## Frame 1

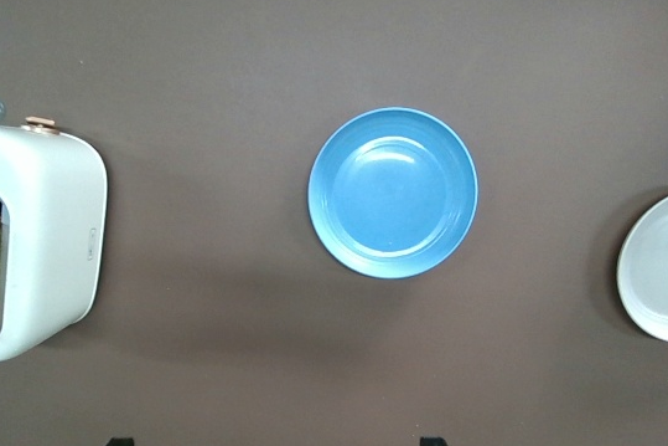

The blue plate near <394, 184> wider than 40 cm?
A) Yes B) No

B

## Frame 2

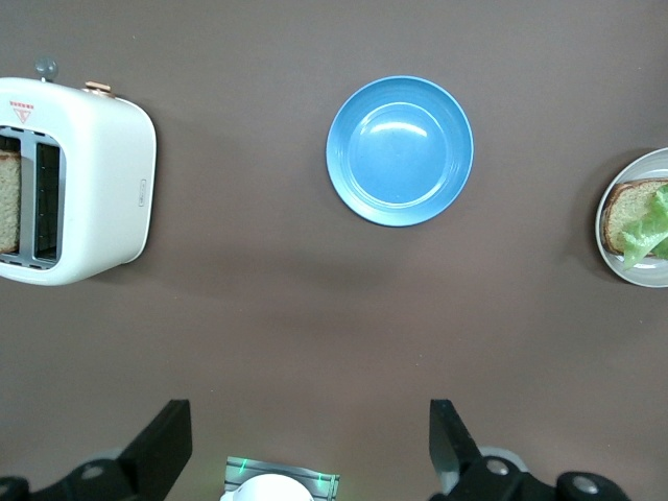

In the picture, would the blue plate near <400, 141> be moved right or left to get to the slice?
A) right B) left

B

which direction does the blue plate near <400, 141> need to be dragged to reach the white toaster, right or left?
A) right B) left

B

